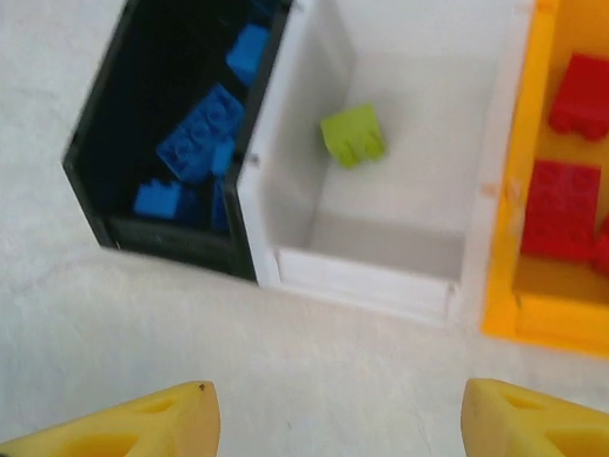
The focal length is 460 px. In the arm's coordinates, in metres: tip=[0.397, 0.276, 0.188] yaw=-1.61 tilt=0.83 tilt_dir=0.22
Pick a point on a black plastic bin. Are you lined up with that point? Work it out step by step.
Black plastic bin: at (107, 183)
Where the gripper would land, going straight down: (425, 394)
Offset right in the image ~ -0.182 m
Offset up in the image ~ 0.128 m
Image right, in the arm's axes = (cos(yaw), sin(yaw)) = (cos(-1.61), sin(-1.61)) = (-0.039, -0.999)
Image up, in the arm's axes = (-sin(yaw), cos(yaw)) = (0.999, -0.039)
Move = offset right * image right + offset up * image up = -0.182 * (-0.039, -0.999) + 0.128 * (0.999, -0.039) = (0.135, 0.177) m
Goal = tip + move = (0.397, 0.276) + (0.135, 0.177) = (0.532, 0.453) m
Length of the move = sqrt(0.135**2 + 0.177**2) = 0.223 m
Lined up (within 0.02 m)? 0.223 >= 0.02, so no
